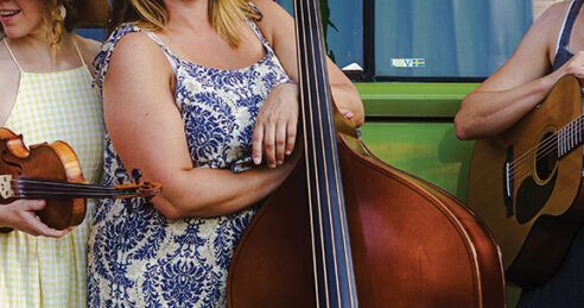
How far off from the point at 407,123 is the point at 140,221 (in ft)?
4.00

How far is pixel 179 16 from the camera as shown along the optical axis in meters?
2.45

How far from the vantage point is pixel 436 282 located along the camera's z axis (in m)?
2.09

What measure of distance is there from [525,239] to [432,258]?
699 millimetres

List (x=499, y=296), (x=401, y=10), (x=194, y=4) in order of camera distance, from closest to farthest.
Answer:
(x=499, y=296)
(x=194, y=4)
(x=401, y=10)

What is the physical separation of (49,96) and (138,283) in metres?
0.66

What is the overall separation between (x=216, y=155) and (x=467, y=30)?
134cm

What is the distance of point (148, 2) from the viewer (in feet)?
7.89

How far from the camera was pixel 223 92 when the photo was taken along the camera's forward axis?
2.32 metres

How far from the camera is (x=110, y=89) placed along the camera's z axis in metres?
2.30

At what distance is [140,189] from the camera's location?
215cm

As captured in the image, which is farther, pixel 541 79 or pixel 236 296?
pixel 541 79

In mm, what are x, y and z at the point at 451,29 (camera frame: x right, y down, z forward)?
(557, -439, 3271)

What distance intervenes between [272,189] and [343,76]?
47 cm

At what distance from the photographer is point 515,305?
3151 mm

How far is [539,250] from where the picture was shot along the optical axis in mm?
2692

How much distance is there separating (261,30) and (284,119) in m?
0.50

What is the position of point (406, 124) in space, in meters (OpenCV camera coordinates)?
(0.39, -0.10, 3.22)

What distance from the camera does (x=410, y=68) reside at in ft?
10.7

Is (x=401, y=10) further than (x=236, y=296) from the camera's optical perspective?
Yes

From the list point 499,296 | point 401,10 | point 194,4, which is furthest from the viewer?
point 401,10

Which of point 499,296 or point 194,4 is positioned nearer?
point 499,296

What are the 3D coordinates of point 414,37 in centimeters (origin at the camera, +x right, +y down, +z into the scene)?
(43, -41, 326)
